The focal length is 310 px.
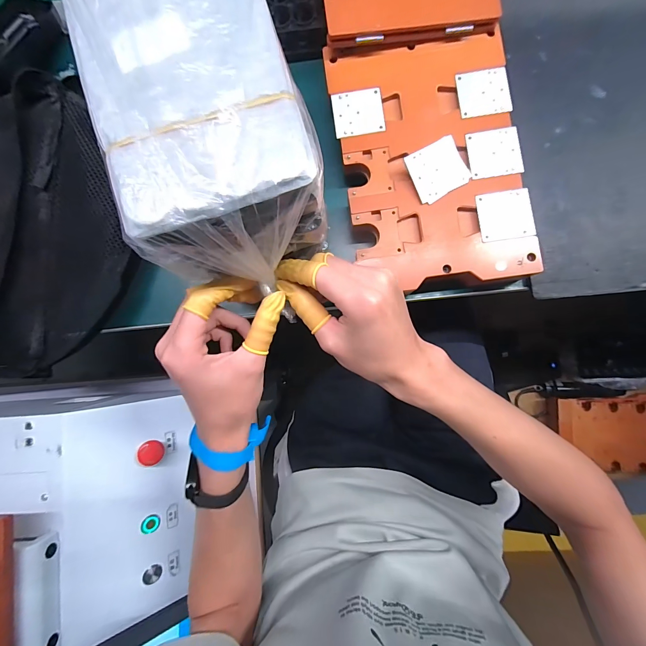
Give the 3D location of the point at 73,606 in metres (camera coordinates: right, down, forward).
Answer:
(-0.270, 0.306, 0.337)

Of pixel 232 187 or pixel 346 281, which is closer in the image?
pixel 232 187

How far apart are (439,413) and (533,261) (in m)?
0.163

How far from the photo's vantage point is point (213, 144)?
0.498ft

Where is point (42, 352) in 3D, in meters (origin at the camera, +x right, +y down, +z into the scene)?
(-0.289, 0.030, 0.322)

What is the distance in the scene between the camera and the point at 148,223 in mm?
156

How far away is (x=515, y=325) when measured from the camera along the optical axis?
2.591ft

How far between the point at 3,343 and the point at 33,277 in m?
0.069

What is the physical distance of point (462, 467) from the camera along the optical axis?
0.425 meters

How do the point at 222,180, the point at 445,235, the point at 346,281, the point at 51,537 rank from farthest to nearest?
1. the point at 51,537
2. the point at 445,235
3. the point at 346,281
4. the point at 222,180

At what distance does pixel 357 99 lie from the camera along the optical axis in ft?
0.986

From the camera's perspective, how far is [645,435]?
0.728 m

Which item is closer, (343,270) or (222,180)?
(222,180)

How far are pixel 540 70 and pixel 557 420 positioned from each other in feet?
2.412

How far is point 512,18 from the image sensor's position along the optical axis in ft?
1.064

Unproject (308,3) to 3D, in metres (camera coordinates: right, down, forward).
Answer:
(-0.014, -0.321, 0.313)

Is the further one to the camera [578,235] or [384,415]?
[384,415]

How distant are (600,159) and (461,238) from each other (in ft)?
0.561

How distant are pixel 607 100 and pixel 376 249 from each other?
0.285 m

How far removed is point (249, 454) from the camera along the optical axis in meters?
0.268

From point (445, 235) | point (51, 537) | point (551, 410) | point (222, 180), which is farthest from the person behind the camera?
point (551, 410)

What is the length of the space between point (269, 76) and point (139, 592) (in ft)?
1.742

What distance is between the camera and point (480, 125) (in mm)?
294
